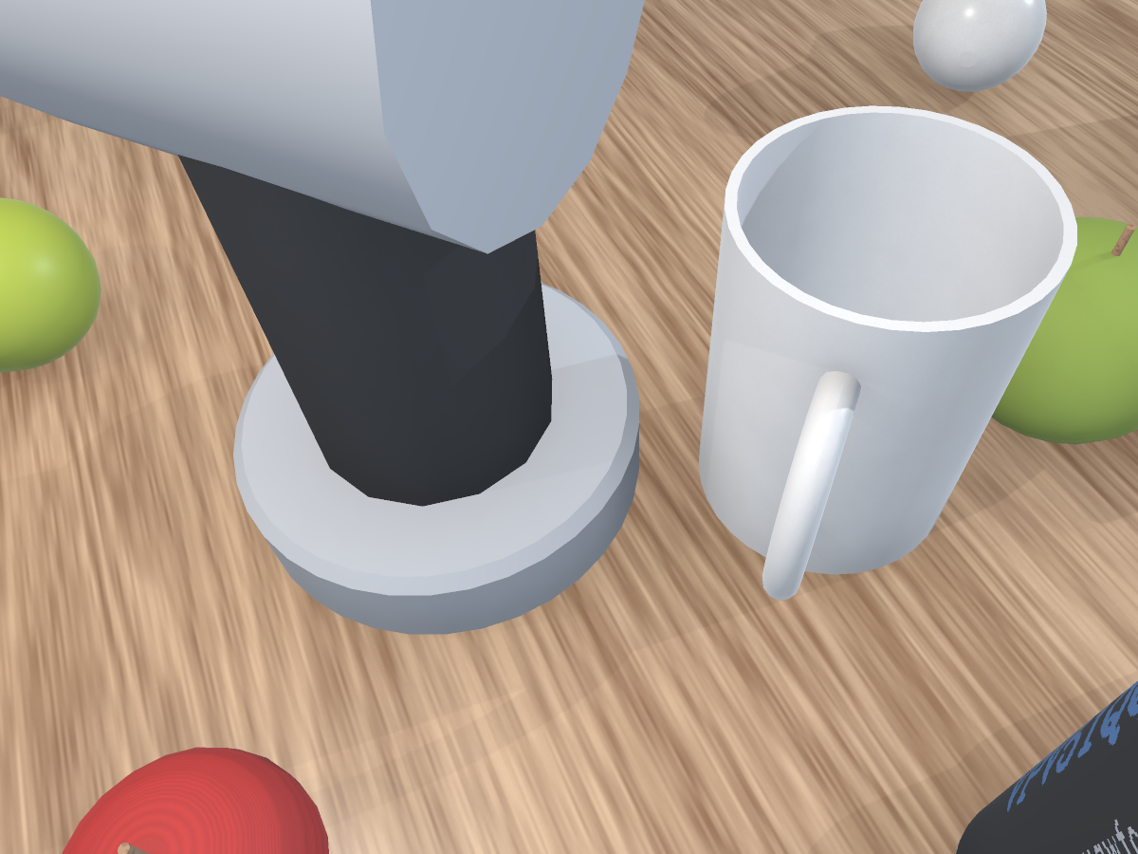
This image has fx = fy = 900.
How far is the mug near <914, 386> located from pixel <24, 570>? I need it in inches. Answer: ~11.3 inches
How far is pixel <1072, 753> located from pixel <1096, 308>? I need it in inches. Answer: ~5.7 inches
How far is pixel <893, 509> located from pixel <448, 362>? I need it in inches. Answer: ~5.2 inches
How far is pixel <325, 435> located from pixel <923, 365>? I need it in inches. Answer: ~6.3 inches
